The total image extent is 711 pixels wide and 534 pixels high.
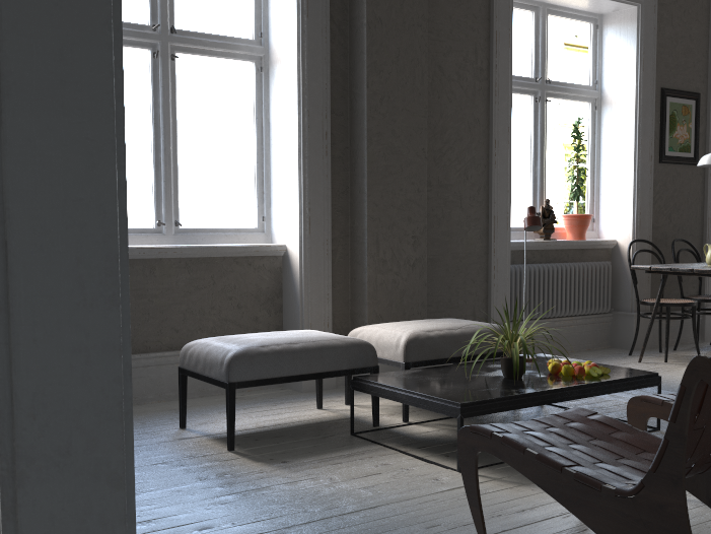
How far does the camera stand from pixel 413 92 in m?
5.71

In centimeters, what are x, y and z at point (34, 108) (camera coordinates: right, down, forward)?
(-49, -24, 143)

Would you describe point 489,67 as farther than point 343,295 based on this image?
Yes

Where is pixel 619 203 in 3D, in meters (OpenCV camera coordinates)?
(2.18, -0.53, 7.30)

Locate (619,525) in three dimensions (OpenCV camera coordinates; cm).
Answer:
(72, 70, 238)

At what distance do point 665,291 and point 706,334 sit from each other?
650 millimetres

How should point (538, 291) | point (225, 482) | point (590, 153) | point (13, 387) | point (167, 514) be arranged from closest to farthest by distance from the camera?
point (13, 387) < point (167, 514) < point (225, 482) < point (538, 291) < point (590, 153)

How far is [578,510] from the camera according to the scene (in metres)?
2.51

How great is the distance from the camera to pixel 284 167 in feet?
18.5

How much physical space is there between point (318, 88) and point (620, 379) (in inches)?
101

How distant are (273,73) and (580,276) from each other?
2.95 m

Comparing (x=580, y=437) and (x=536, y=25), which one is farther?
(x=536, y=25)

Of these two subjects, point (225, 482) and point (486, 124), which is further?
point (486, 124)

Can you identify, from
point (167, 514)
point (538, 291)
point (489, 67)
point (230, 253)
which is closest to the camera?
point (167, 514)

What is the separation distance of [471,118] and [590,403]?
222 cm

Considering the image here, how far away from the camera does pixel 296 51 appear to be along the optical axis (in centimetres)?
548

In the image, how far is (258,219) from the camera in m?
5.82

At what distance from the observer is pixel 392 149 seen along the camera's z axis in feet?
18.5

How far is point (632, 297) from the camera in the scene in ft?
23.7

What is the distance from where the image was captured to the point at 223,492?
3.49 meters

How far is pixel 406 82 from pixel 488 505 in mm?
3161

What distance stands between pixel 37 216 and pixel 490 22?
17.4 ft

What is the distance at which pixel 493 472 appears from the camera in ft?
12.1
